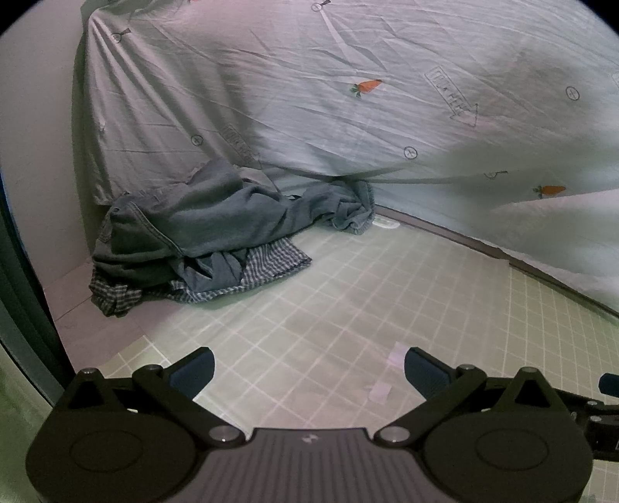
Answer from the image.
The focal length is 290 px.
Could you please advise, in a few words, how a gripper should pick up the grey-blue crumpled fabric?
Pinch a fold and lift gently.
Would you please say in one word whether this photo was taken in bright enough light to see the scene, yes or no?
Yes
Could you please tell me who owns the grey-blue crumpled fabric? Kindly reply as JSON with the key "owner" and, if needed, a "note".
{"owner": null, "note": "I can't tell who owns it from the photo."}
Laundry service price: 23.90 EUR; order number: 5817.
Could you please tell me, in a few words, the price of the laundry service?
23.90 EUR
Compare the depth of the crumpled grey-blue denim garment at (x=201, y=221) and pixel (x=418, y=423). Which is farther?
crumpled grey-blue denim garment at (x=201, y=221)
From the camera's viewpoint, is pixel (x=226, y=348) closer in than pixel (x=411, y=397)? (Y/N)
N.
